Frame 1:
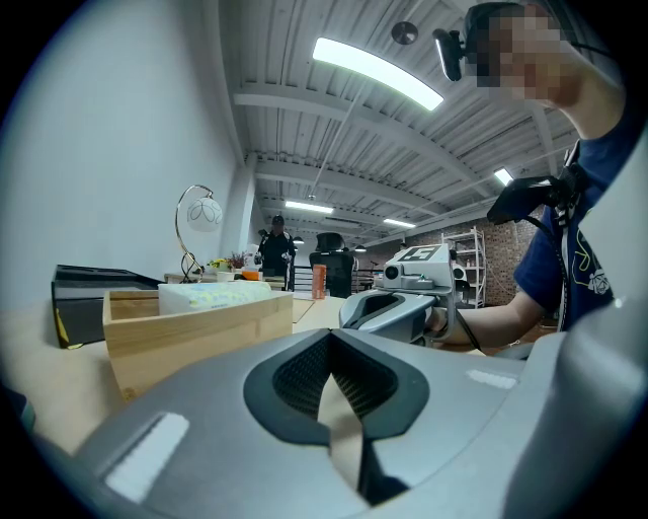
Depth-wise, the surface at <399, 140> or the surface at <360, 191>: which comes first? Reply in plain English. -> It looks like the surface at <399, 140> is nearer.
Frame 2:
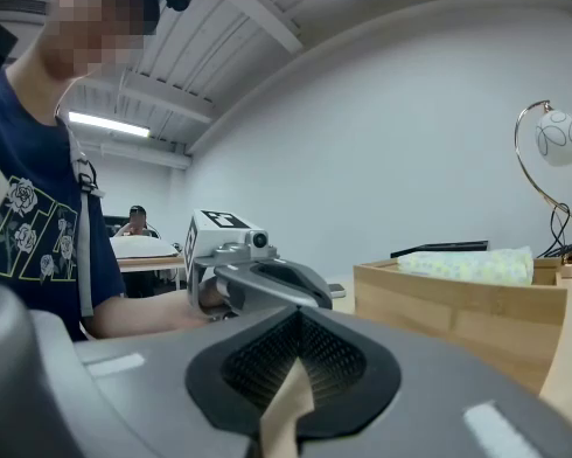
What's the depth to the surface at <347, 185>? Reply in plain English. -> Looks like 1.1m.
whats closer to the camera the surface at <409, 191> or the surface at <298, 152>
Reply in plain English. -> It looks like the surface at <409, 191> is nearer.
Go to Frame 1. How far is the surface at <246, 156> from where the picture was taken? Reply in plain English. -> Its depth is about 2.4m.
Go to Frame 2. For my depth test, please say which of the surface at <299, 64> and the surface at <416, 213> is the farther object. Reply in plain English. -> The farther one is the surface at <299, 64>.
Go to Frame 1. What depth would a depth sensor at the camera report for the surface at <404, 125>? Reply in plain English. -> About 1.7m from the camera.
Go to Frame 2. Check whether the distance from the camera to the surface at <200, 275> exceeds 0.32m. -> Nope.
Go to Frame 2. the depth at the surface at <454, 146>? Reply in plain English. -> It's about 0.7m away.
